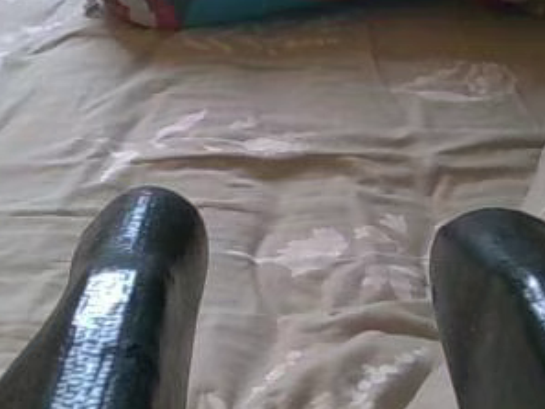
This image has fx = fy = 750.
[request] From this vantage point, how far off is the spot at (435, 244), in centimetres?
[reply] 10.7 centimetres
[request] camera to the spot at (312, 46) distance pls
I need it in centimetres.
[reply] 86.6 centimetres
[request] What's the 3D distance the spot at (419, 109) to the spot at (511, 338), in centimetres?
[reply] 70.7 centimetres
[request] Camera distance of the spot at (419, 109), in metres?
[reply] 0.764 metres
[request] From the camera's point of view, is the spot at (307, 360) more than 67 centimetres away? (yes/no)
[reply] no
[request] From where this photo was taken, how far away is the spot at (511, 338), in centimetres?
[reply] 7.8 centimetres
